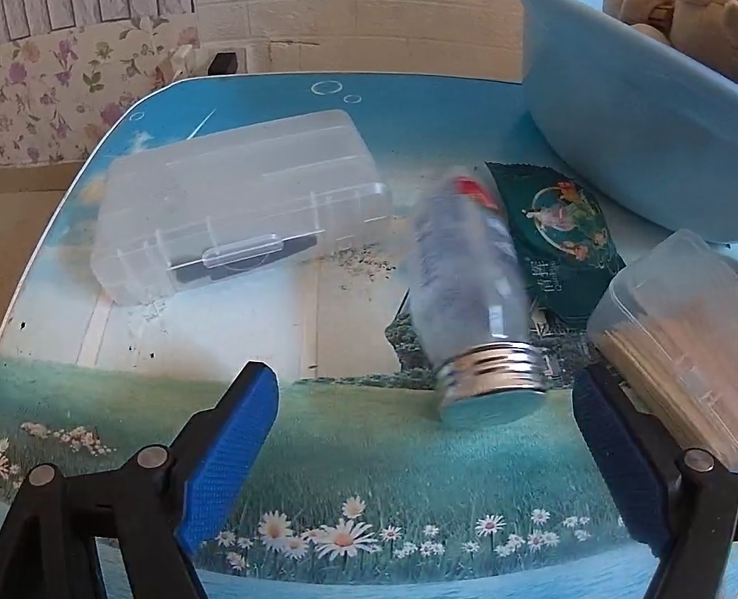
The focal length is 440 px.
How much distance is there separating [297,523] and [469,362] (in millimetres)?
68

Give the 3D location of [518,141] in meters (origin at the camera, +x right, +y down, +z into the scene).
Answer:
(0.082, -0.087, 0.218)

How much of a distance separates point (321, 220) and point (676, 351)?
126mm

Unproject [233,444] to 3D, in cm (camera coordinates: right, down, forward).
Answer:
(-3.0, 3.2, 8.8)

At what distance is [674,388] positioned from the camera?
0.104 metres

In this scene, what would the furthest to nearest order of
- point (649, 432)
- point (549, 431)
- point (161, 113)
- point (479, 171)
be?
point (161, 113) > point (479, 171) > point (549, 431) > point (649, 432)

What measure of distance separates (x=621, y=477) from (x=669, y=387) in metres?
0.049

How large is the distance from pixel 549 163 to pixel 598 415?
16.1 cm

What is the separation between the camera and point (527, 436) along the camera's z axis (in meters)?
0.127

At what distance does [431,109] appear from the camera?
234 mm

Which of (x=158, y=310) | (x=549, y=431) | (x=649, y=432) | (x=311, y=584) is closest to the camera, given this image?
(x=649, y=432)

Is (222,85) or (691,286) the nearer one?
(691,286)

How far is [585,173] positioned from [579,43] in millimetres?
71

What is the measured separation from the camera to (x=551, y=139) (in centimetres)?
19.9

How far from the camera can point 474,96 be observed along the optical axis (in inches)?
9.66

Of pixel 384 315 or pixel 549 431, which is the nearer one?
pixel 549 431

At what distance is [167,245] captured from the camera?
0.137 metres

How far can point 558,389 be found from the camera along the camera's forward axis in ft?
0.445

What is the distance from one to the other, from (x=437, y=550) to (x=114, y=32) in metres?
0.942

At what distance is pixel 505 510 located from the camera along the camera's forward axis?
113 millimetres

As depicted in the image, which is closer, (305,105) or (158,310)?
(158,310)

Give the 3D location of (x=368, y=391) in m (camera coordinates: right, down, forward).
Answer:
(-0.001, 0.030, 0.137)

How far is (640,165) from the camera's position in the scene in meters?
0.152
